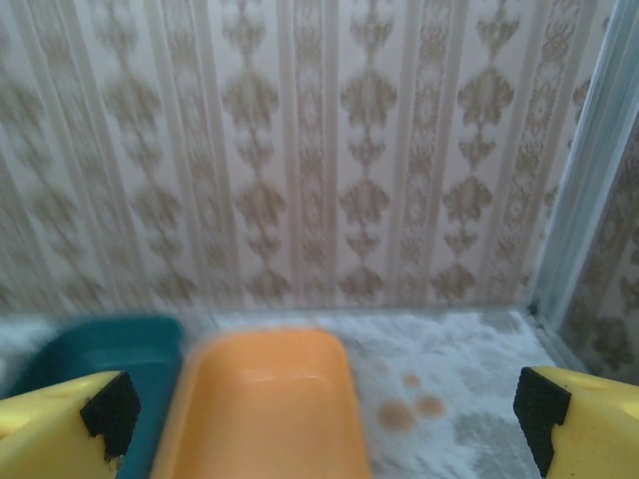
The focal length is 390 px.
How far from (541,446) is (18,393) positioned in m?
0.479

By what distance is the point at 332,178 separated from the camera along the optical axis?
510mm

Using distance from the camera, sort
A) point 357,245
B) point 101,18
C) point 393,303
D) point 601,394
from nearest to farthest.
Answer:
point 601,394 → point 101,18 → point 357,245 → point 393,303

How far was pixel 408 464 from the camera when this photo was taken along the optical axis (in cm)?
37.3

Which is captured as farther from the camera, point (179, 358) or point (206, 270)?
point (206, 270)

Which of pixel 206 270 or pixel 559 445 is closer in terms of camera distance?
pixel 559 445

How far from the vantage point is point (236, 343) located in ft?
1.441

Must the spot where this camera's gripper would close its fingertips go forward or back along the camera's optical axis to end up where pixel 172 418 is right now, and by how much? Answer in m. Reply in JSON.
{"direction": "forward", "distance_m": 0.266}

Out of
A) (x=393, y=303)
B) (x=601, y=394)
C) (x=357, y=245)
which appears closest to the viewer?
(x=601, y=394)

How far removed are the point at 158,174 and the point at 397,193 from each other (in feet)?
1.033

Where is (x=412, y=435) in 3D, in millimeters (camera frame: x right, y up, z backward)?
(94, -203, -401)

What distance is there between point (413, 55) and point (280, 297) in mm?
379

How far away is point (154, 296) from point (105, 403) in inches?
21.99

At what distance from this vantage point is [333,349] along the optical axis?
0.429 metres

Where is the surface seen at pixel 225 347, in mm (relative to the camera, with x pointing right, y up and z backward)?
(-109, -122, -437)

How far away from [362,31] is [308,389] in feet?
1.335

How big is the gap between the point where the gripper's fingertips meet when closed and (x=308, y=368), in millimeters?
382

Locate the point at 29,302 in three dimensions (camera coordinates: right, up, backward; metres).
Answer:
(-0.454, -0.099, -0.597)

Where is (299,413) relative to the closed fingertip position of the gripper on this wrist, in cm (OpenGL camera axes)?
(-2.7, -15.3, -32.6)

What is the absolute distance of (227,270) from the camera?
1.888 ft

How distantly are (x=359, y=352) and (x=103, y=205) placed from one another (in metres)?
0.395

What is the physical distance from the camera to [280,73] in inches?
17.61

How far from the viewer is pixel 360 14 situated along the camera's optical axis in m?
0.419

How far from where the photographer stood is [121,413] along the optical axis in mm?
87

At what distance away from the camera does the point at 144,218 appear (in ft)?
1.746

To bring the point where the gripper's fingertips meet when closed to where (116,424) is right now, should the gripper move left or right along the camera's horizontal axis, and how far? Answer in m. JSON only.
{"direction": "left", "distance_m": 0.047}
